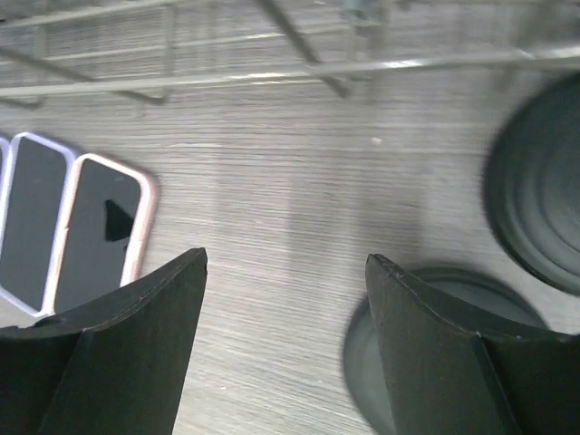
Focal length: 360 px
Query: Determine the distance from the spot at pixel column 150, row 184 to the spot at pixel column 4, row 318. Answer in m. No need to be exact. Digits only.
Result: 0.23
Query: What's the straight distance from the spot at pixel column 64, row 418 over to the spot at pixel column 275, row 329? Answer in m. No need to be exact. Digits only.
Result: 0.18
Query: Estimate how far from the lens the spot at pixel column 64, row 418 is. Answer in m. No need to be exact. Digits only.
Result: 0.06
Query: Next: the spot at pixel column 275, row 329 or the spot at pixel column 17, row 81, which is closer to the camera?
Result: spot at pixel column 275, row 329
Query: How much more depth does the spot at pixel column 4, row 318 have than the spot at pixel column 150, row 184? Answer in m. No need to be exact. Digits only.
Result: 0.09
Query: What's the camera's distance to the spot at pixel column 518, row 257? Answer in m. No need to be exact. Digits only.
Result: 0.18
